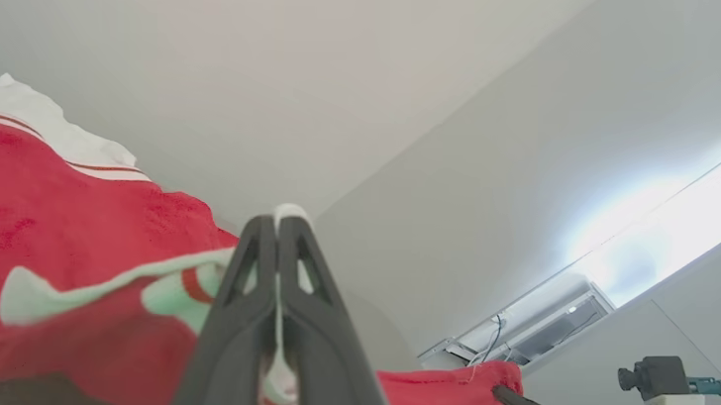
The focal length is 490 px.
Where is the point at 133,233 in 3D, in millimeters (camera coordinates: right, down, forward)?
(-156, 22, 319)

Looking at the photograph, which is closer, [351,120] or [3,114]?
[3,114]

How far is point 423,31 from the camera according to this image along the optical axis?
0.666 m

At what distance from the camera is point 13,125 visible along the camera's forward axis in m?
0.275

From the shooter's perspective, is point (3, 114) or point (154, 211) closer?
point (3, 114)

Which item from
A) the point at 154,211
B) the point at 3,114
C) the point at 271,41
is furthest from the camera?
the point at 271,41

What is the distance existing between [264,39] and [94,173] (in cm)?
31.5

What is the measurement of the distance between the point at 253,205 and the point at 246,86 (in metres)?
0.238

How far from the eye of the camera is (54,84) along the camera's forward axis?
0.491m

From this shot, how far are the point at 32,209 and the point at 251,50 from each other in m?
0.387

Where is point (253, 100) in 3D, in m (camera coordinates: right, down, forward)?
(-0.143, -0.139, 0.631)

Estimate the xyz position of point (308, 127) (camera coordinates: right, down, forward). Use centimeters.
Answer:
(-7.5, -11.3, 71.0)

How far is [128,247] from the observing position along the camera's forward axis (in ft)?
1.000

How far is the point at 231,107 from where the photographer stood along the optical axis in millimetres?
625

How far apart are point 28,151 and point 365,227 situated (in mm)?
700

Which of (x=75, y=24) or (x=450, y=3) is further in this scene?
(x=450, y=3)

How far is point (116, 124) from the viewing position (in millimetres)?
565

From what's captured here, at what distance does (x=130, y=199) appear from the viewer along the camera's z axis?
34.4cm

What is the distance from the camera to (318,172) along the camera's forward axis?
0.791 meters

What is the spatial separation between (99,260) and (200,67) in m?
0.356

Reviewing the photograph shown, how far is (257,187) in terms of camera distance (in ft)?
2.501

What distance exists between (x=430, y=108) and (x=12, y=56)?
1.930ft

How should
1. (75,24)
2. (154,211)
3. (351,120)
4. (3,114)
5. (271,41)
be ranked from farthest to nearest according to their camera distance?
(351,120)
(271,41)
(75,24)
(154,211)
(3,114)
